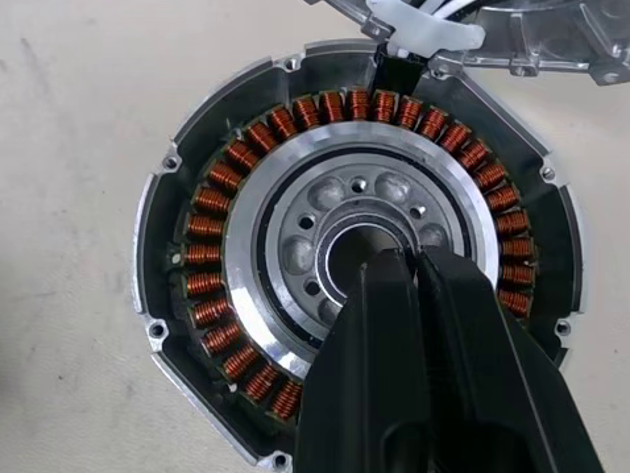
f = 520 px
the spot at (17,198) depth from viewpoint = 136 mm
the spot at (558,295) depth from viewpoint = 111 mm
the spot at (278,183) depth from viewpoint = 115 mm
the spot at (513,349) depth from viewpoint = 64 mm
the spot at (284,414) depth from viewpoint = 106 mm
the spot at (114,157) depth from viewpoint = 139 mm
